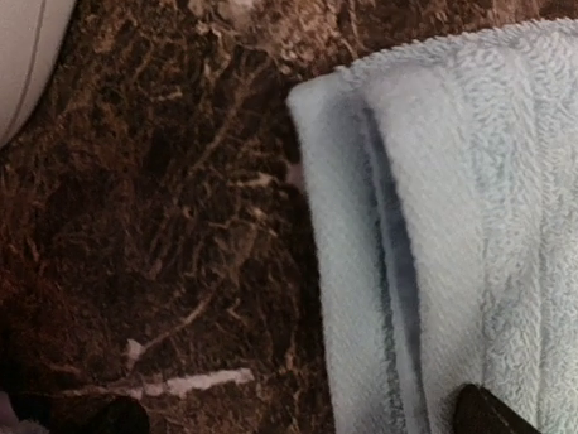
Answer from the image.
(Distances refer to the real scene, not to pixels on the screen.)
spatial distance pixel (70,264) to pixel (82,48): 7.5 cm.
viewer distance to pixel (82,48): 13.0 cm.
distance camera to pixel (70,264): 13.7 cm.
